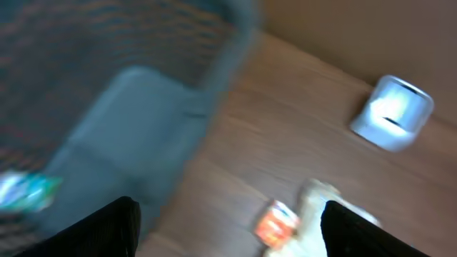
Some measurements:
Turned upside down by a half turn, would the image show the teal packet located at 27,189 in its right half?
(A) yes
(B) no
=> (A)
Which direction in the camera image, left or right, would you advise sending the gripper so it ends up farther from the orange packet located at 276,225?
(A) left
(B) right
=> (A)
